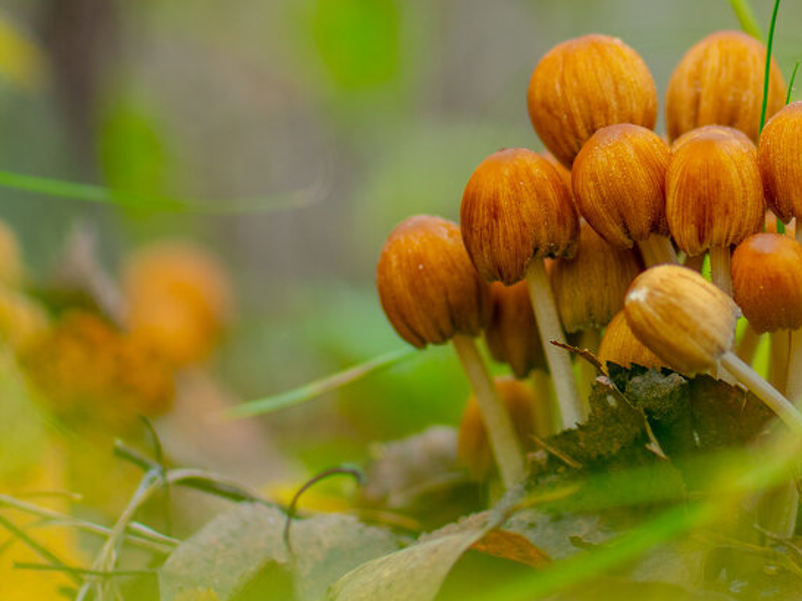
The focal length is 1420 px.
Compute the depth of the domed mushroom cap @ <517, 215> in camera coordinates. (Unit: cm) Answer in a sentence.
It's roughly 16.8 centimetres from the lens.
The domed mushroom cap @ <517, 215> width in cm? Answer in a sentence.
It's about 1.4 centimetres across.
